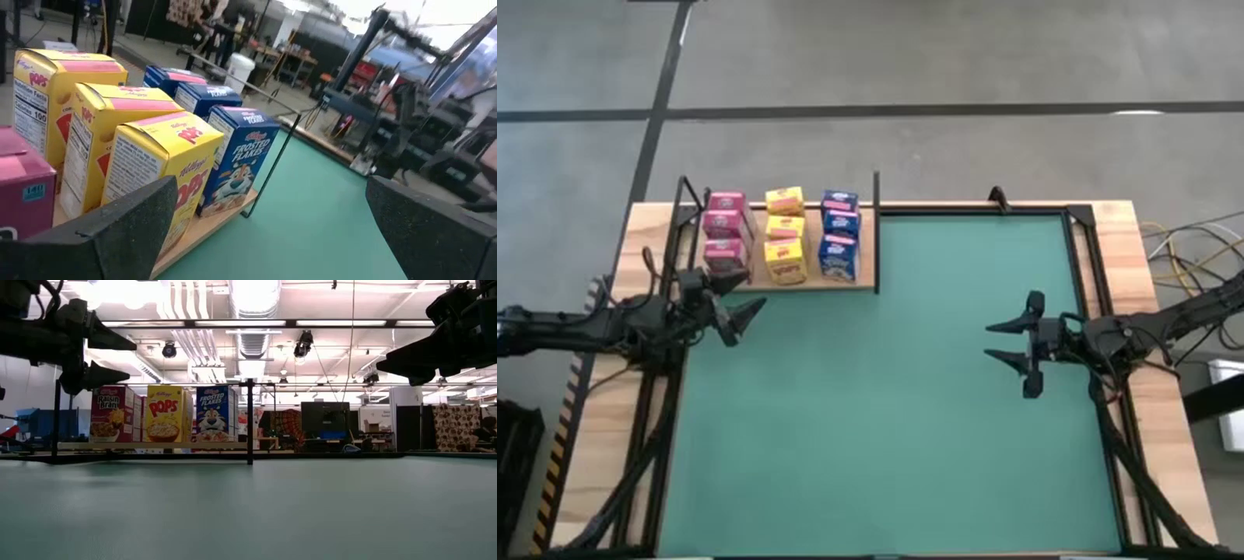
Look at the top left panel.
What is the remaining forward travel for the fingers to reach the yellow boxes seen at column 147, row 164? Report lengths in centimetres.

4.1 cm.

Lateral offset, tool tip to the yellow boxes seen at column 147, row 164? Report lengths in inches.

Left 2.8 in.

